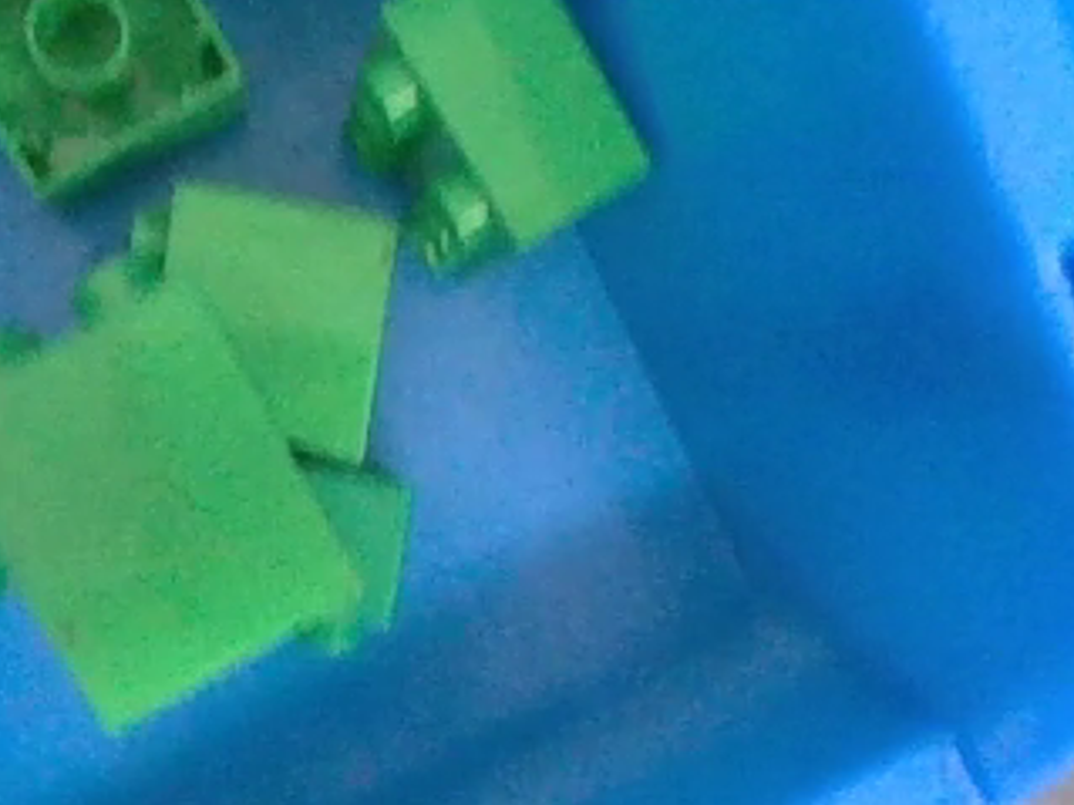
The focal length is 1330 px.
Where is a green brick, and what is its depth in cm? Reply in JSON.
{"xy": [116, 459], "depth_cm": 13.5}
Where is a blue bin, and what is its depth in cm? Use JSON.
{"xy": [924, 432], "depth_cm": 13.2}
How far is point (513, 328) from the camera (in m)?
0.204
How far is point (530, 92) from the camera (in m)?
0.153
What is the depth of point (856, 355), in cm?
13.7
